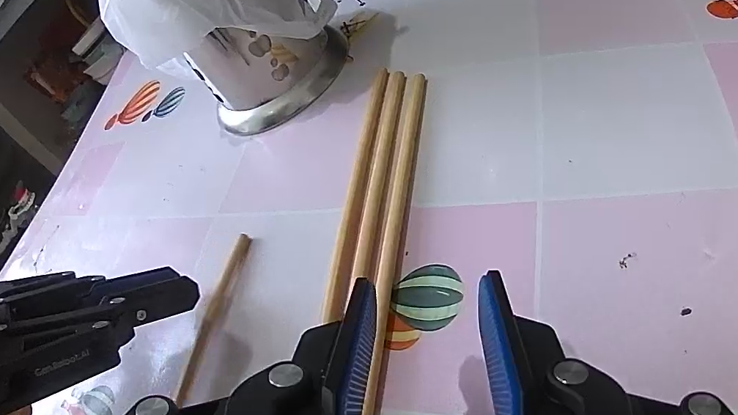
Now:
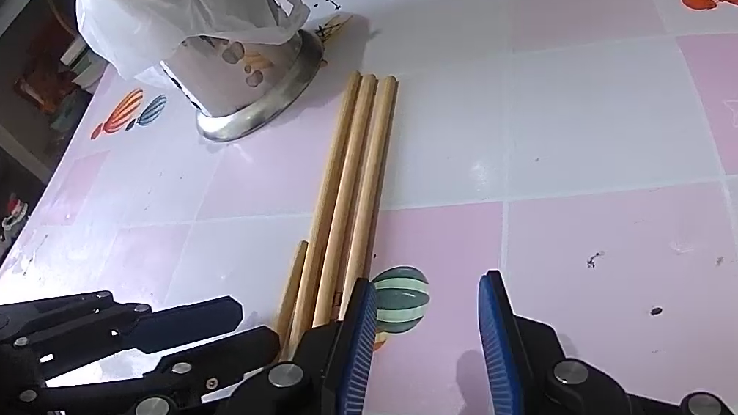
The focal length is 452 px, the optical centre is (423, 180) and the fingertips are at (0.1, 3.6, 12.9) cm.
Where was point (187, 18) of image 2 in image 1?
[216, 9]
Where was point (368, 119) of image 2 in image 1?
[397, 117]
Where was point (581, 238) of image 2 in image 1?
[612, 240]
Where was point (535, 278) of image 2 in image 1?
[568, 278]
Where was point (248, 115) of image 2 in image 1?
[272, 109]
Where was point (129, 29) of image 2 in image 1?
[155, 18]
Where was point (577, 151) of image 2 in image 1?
[608, 154]
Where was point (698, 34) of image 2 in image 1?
[723, 42]
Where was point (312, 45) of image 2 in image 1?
[337, 41]
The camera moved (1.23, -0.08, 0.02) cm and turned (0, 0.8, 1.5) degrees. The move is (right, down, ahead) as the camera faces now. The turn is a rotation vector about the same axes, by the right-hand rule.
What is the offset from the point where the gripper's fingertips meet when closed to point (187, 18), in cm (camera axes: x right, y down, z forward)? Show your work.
In image 1: (216, 9)
Lens distortion: too large to triangulate
Depth ≈ 22.3 cm
Right of the camera ≈ -13.6 cm
Down from the camera ≈ -9.3 cm
From the fingertips = (right, down, depth) − fingertips = (-13.6, -9.3, 22.3) − (0.1, 3.6, 12.9) = (-13.7, -12.9, 9.4) cm
Between the fingers? no
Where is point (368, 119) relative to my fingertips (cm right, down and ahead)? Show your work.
In image 1: (397, 117)
Lens distortion: small
Without the rotation = (397, 117) rotated by (0, -0.8, -1.5) degrees = (389, 118)
Parallax in x = 389 − 368 = 21 px
Pixels from centre = 389 − 423 = -34 px
Depth = (focal length × move right − pixels from centre × move ahead) / parallax = (452 × 1.23 − (-34) × 0.02) / 21 = (555.96 − (-0.68)) / 21 = 556.64 / 21 = 26.5 cm
Right of the camera = (x − centre x) × depth / focal length = (368 − 423) × 26.5 / 452 = -3.2 cm
Down from the camera = (y − centre y) × depth / focal length = (119 − 180) × 26.5 / 452 = -3.6 cm
From the fingertips = (right, down, depth) − fingertips = (-3.2, -3.6, 26.5) − (0.1, 3.6, 12.9) = (-3.3, -7.2, 13.6) cm
Between the fingers? no
